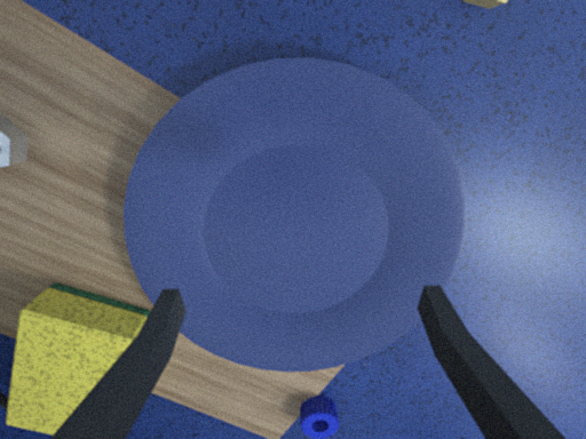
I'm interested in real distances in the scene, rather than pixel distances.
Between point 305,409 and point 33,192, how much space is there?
248 millimetres

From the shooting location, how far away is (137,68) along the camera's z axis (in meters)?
0.177

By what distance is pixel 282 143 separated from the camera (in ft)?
0.621

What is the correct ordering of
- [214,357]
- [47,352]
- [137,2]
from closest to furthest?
[137,2] < [47,352] < [214,357]

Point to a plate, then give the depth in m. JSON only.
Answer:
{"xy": [295, 213], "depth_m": 0.206}

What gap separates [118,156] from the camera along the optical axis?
0.194 m

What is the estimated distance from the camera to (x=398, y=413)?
282 millimetres

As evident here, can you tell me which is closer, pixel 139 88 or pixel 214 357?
pixel 139 88

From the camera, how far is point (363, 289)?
22.8cm

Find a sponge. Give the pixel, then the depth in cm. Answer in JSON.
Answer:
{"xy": [65, 352], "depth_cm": 20.6}

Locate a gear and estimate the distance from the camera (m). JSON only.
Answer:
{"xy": [316, 412], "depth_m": 0.258}

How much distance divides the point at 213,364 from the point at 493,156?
245mm

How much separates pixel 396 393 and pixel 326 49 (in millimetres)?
264

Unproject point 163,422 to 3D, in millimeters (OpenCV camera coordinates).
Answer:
(-110, 172, 278)

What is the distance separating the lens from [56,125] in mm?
187

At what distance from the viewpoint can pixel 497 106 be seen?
19.0 cm

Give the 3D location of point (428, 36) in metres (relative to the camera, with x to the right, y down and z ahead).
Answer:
(0.072, -0.098, 0.175)

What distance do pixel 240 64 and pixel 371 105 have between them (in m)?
0.074

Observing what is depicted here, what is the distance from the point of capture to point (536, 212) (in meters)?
0.215

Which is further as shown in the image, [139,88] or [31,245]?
[31,245]
